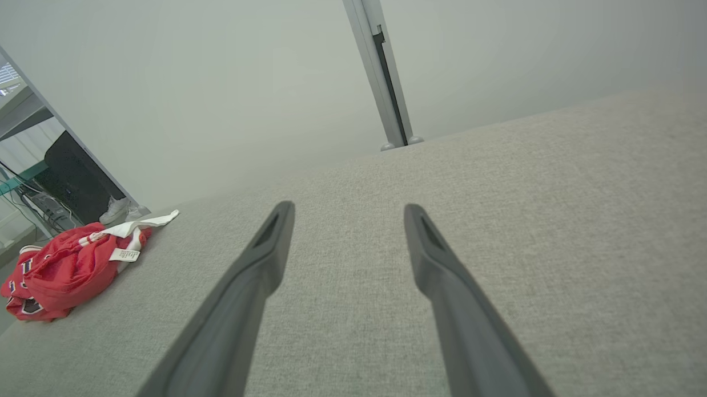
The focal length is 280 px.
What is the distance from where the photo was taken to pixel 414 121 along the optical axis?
655 millimetres

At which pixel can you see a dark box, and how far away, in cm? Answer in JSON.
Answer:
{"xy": [80, 181], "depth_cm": 157.8}

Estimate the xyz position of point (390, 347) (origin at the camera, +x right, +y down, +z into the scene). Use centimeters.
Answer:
(2.3, 9.4, 17.5)

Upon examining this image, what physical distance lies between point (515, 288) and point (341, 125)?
578mm

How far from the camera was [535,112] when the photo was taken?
23.25 inches

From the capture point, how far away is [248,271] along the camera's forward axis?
0.243 feet

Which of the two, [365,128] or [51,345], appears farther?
[365,128]

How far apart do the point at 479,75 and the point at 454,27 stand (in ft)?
0.359

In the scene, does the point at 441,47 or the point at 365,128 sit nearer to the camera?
the point at 441,47

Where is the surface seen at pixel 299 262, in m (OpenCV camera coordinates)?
(-0.051, 0.060, 0.264)

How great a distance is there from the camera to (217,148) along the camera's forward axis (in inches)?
31.27

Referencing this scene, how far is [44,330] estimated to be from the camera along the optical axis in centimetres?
33.8

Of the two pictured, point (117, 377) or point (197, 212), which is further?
point (197, 212)

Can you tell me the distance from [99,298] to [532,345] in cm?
47.1

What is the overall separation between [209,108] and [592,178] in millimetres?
787

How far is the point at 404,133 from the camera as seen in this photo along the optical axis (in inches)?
27.12

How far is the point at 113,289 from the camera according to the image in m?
0.349

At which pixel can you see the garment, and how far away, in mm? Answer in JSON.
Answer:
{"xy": [69, 267], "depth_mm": 334}

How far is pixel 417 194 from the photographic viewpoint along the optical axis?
28.4 cm
